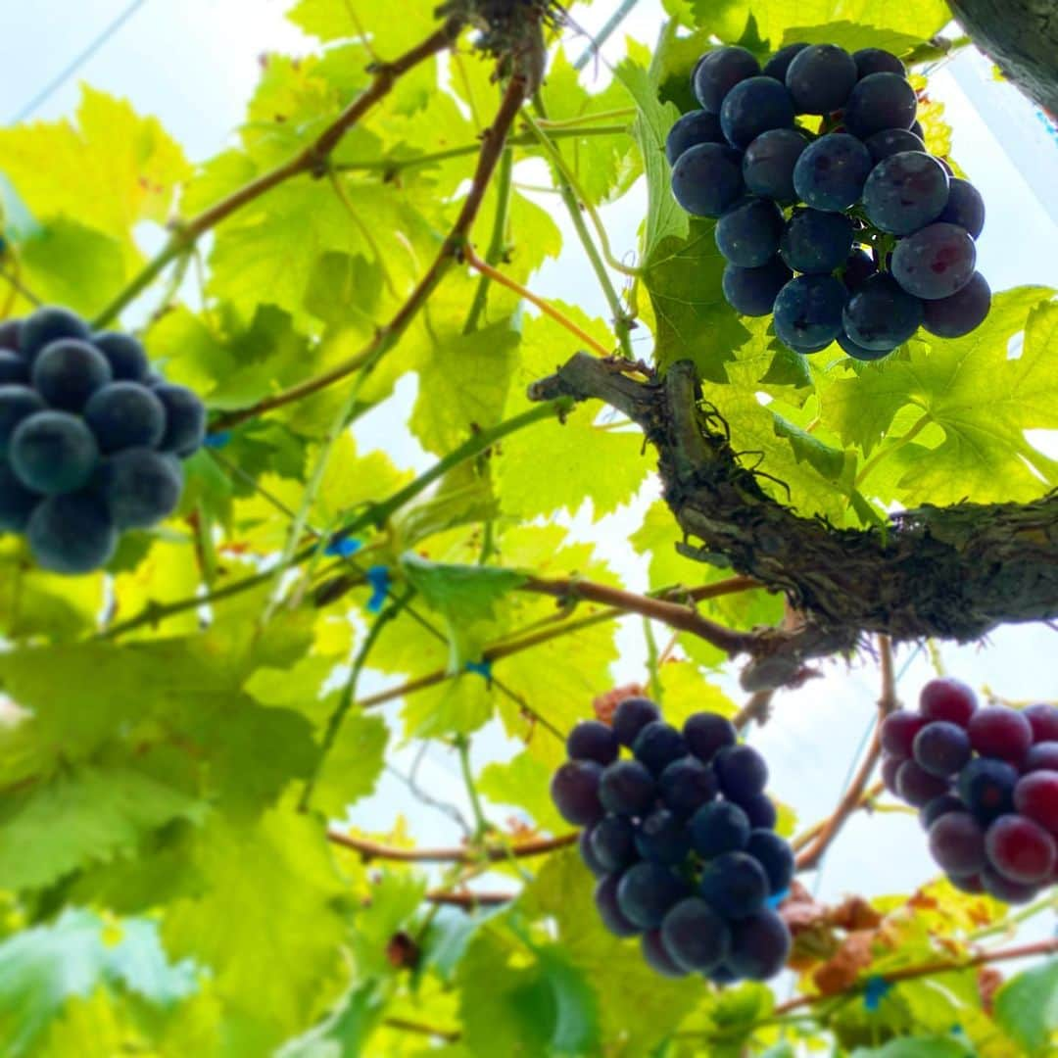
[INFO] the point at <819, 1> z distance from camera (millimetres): 535
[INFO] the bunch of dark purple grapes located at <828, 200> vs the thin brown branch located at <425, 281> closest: bunch of dark purple grapes
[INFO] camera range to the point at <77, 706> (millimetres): 478
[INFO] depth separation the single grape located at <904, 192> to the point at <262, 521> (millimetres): 176
